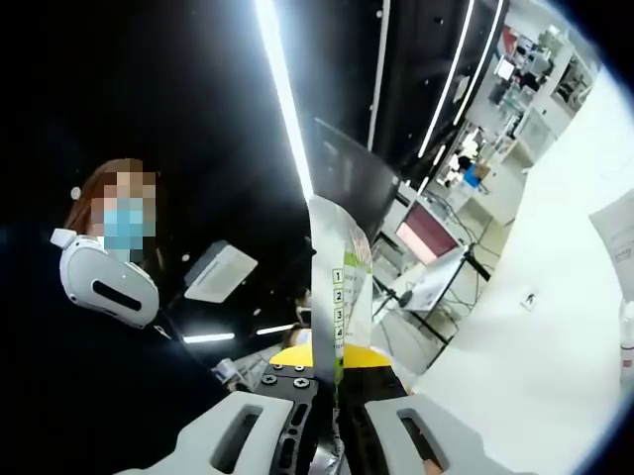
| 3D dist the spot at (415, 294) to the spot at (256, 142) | 2.21m |
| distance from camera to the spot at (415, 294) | 0.80m |
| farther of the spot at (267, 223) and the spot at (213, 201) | the spot at (267, 223) |
